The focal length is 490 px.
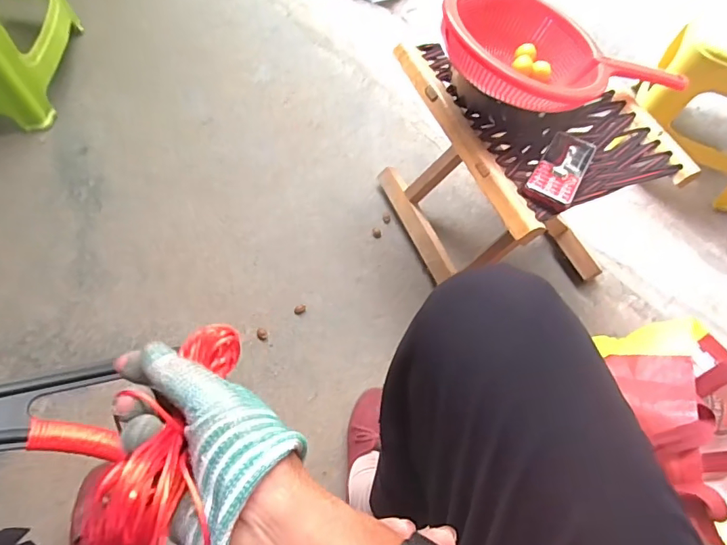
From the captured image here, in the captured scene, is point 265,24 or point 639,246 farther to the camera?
point 265,24

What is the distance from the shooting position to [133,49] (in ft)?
3.596

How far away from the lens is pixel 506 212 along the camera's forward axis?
0.565 m

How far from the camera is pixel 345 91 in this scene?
1059 mm

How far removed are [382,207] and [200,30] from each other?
25.04 inches

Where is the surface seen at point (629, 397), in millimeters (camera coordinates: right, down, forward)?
(331, 156, 607)

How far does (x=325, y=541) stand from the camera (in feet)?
0.742

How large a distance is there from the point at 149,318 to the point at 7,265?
0.283 m

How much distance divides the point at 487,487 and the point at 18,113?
105.7 cm

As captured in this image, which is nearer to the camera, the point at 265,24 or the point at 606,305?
the point at 606,305

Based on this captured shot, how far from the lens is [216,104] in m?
1.037

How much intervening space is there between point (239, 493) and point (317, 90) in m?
0.971

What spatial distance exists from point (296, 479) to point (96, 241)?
79.4 cm

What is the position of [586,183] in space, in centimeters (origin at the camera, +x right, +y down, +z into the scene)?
(27.4, -10.9, 60.0)

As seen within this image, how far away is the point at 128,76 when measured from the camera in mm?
1063

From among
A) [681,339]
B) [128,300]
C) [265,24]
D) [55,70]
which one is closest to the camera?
[681,339]

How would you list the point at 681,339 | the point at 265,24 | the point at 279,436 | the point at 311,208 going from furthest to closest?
the point at 265,24 > the point at 311,208 > the point at 681,339 > the point at 279,436

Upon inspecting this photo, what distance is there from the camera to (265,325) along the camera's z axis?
2.693ft

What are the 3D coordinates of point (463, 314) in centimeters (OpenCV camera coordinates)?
(6.7, 2.8, 32.7)

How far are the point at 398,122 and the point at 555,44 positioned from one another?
40.7cm

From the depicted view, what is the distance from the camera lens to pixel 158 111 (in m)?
1.026

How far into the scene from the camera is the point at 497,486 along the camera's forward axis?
0.287 meters

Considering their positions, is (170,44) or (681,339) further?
(170,44)
